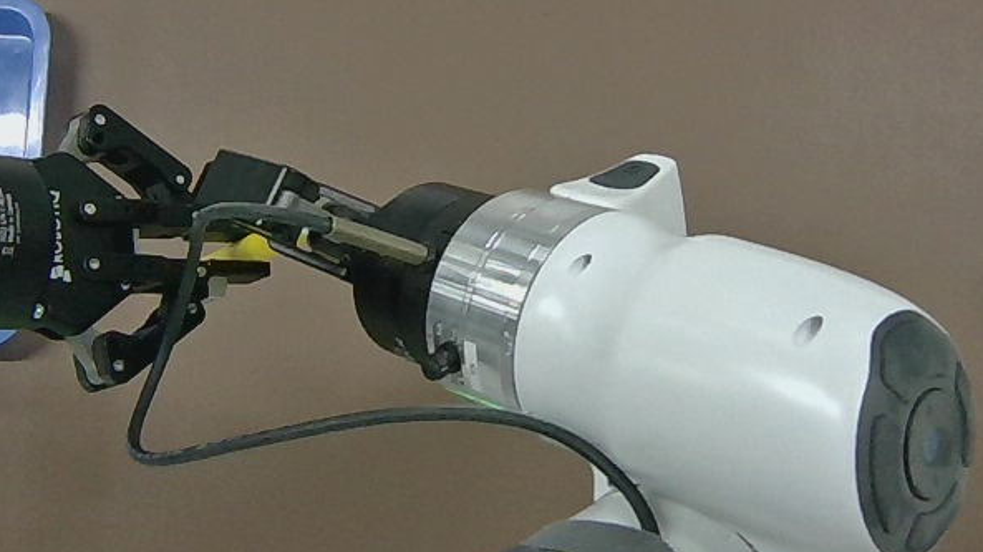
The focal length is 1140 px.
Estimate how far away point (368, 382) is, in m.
0.86
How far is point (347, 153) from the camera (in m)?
0.89
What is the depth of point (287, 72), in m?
0.89
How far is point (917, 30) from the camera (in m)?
0.90
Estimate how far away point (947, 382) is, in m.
0.34
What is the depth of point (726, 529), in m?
0.37
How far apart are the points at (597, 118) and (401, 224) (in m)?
0.45
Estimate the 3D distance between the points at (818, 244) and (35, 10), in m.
0.63
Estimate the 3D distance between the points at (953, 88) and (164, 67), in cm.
62.3
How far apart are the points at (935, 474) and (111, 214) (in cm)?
37.3
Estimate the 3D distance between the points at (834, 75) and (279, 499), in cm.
53.6
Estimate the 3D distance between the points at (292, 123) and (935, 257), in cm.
51.3
